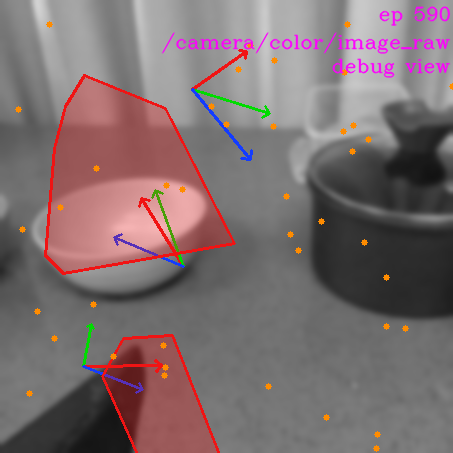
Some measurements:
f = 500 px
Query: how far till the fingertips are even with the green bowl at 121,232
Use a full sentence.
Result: Counting only the direction the gripper points, the green bowl at 121,232 is ahead of the jaw tips by 32.2 cm.
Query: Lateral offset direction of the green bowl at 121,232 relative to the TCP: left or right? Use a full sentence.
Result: Measured against the claw, the green bowl at 121,232 lies left.
